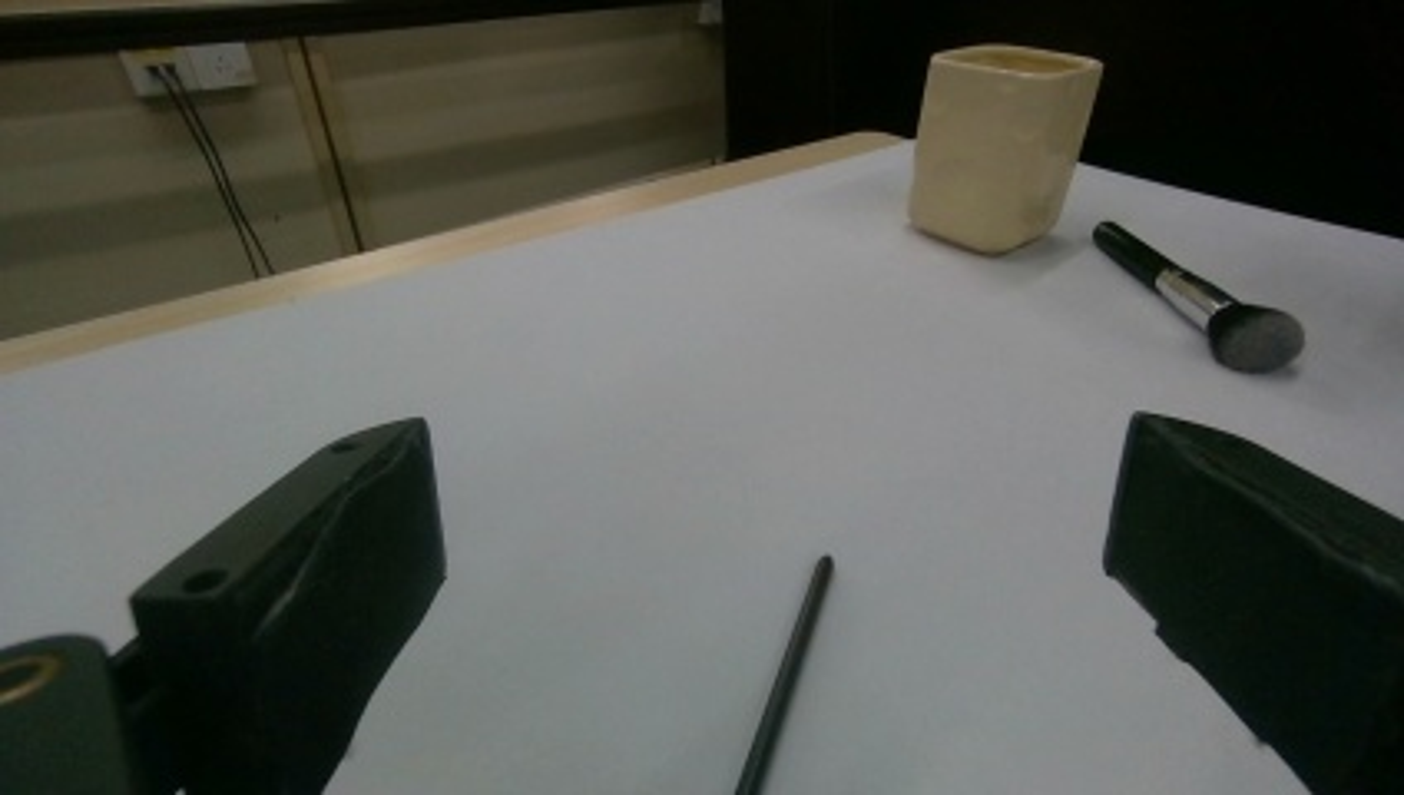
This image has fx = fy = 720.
1. If this photo were cut into a left photo and a right photo, which one, left or right, would the cup mostly fit into?
[A] right [B] left
A
2. Would a small pan to the right move the cup closer to the edge of the picture?
[A] yes [B] no
B
